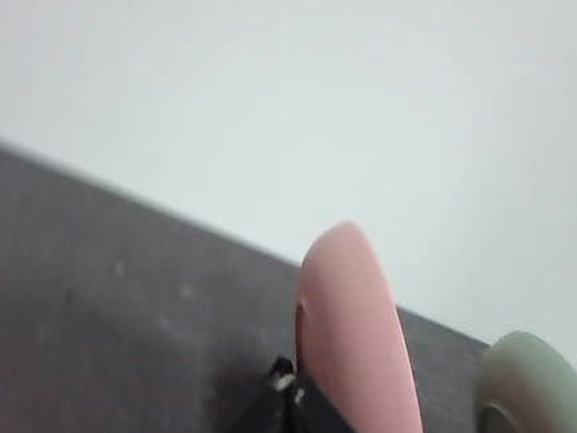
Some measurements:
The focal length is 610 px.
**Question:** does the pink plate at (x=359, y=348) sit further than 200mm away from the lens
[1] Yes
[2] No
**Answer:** 1

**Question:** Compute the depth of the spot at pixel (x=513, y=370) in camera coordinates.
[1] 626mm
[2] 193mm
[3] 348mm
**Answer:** 3

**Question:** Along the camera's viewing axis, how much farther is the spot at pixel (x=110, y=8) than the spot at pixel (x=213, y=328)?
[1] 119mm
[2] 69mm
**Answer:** 1

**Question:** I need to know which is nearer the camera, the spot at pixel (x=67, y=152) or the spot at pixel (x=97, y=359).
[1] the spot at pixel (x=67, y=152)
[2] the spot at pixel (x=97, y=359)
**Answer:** 2

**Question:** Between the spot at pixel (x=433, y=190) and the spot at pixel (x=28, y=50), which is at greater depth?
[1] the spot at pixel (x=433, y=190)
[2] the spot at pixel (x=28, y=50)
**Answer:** 1

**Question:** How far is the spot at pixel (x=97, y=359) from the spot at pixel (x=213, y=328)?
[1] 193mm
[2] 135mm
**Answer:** 2

